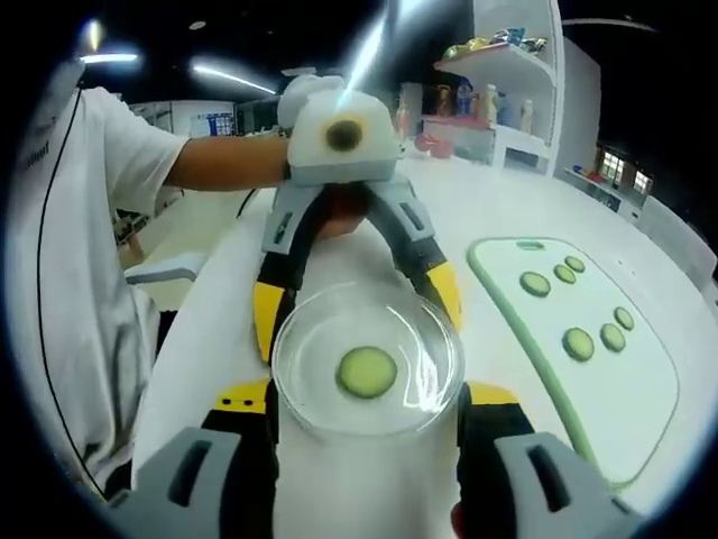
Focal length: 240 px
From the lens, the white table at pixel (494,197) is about 40.5 cm away.
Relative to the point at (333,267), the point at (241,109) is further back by 450.1 cm.
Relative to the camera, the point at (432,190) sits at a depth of 40.7 cm.
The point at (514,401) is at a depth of 7.2 cm.
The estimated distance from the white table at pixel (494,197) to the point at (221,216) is 281.1 cm.
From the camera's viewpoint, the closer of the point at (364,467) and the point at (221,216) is the point at (364,467).
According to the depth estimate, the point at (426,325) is 14.9 cm from the camera.
